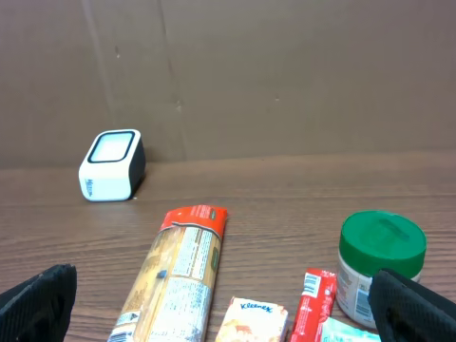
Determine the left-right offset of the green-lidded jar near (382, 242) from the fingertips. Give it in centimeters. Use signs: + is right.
12.7

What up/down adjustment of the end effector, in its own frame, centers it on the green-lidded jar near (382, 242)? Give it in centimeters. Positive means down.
8.6

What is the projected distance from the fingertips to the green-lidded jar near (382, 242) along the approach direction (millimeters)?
131

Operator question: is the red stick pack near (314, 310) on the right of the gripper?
yes

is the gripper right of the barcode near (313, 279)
no

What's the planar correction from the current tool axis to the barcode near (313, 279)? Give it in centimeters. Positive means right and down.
9.0, 16.1

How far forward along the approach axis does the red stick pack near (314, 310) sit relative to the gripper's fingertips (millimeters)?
133

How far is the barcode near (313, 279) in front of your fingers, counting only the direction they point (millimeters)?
168

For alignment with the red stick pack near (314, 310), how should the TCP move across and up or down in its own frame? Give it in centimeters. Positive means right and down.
8.3, 16.4

